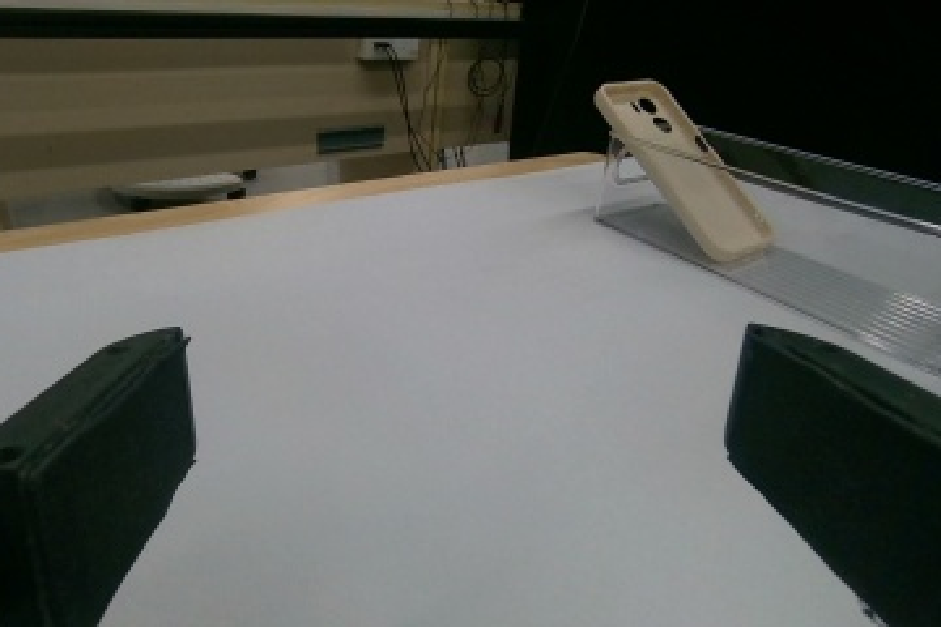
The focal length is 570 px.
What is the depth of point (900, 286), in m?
0.389
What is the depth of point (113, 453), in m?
0.069
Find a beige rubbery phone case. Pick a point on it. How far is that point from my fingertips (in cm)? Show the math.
Where the fingertips would meet: at (449, 346), depth: about 11.2 cm
Beige rubbery phone case: at (722, 218), depth: about 42.1 cm
Forward = object depth - fingertip depth = 42.1 - 11.2 = 30.9 cm
Right of the fingertips: about 23.5 cm
Down from the fingertips: about -7.7 cm
Total distance = sqrt(forward^2 + right^2 + down^2) = sqrt(30.9^2 + 23.5^2 + (-7.7)^2) = 39.6 cm
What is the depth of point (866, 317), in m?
0.348
